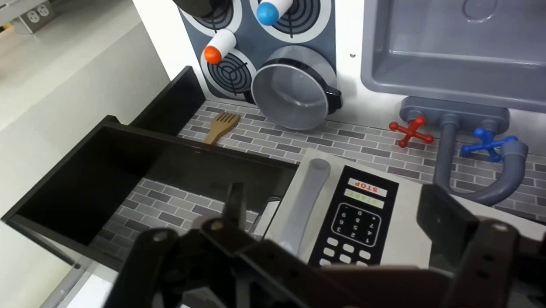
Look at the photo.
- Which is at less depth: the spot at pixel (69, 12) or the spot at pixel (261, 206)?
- The spot at pixel (261, 206)
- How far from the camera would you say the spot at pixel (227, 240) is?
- 0.107m
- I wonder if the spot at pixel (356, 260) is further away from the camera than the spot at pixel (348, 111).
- No
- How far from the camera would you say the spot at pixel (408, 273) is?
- 0.095m
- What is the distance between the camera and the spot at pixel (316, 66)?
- 0.450m
